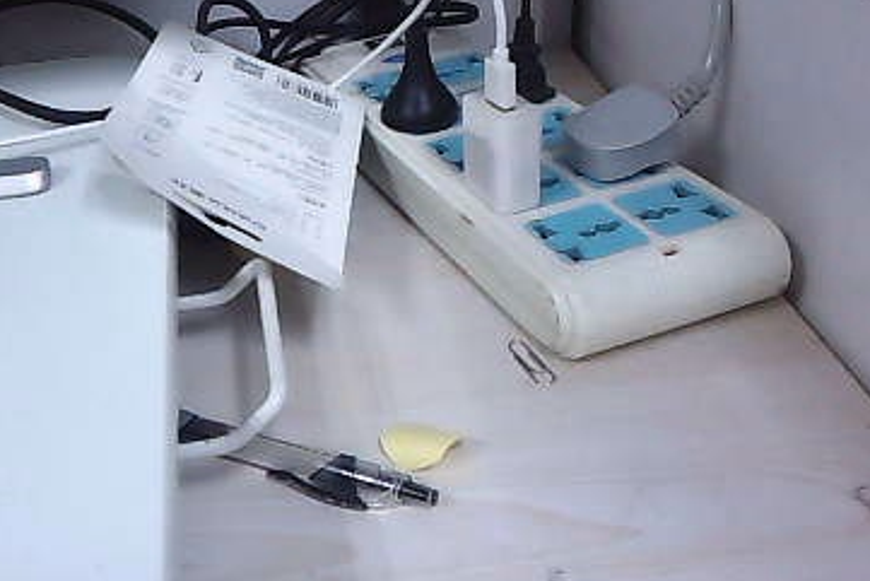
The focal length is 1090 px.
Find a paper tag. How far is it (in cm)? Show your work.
Pixel: (242, 150)
Edges: (122, 92), (353, 197)
Apparent span = √((353 − 122)² + (197 − 92)²) = 254 px
True span ≈ 10.5 cm
Depth = focal length × true span ÷ apparent span = 1090 × 10.5 ÷ 254 = 45.1 cm
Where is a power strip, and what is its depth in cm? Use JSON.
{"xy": [577, 206], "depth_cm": 43.0}
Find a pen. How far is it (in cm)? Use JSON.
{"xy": [324, 476], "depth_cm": 35.8}
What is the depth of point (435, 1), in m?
0.504
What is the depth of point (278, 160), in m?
0.454
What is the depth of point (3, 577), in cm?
25.5
